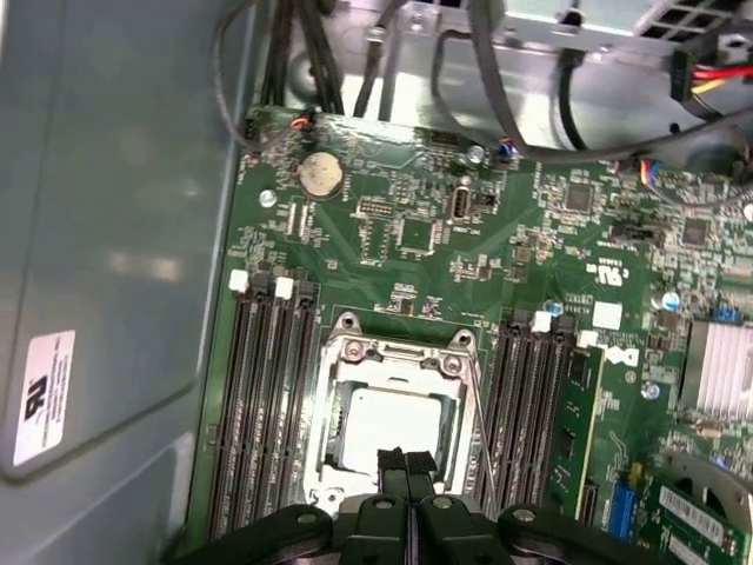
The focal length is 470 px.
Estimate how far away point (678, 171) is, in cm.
22.1
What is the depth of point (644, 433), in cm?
22.3
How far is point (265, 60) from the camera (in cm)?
23.3
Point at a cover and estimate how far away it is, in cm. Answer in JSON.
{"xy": [394, 351], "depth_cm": 21.5}
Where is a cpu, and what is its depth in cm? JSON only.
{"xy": [394, 425], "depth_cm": 21.4}
